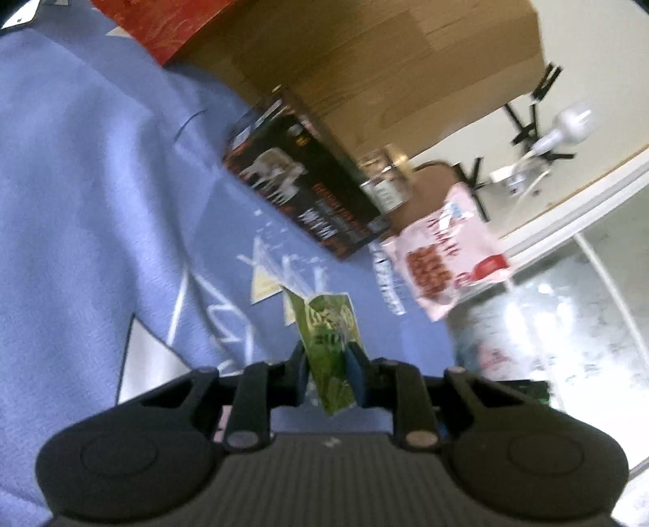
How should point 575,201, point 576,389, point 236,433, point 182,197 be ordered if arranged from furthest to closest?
point 575,201 > point 576,389 > point 182,197 > point 236,433

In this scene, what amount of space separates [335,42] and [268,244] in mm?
335

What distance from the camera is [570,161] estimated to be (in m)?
0.567

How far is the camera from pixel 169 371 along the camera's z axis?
0.123 meters

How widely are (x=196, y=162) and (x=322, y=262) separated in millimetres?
170

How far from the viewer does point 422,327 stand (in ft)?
1.756

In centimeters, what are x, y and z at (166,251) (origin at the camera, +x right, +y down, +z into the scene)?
(-9.4, -1.4, 15.3)

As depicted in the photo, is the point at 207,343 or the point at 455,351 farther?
the point at 455,351

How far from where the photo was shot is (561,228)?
2.237 ft

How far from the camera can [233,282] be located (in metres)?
0.195

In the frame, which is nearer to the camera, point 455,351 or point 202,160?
point 202,160

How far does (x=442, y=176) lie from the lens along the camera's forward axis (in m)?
0.561

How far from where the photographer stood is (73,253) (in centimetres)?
10.2

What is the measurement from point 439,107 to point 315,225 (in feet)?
1.120

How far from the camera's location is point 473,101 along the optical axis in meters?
0.439

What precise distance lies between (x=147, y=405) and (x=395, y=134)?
540 mm

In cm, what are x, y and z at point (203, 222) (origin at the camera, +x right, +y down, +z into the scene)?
(-8.9, -3.8, 19.5)

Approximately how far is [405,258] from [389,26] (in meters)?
0.449

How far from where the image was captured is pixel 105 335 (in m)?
0.103

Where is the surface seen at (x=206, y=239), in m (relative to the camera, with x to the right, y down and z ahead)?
(-0.084, -0.025, 0.190)

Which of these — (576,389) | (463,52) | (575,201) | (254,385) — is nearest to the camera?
(254,385)

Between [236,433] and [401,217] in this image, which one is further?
[401,217]

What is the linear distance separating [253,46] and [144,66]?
0.199 m
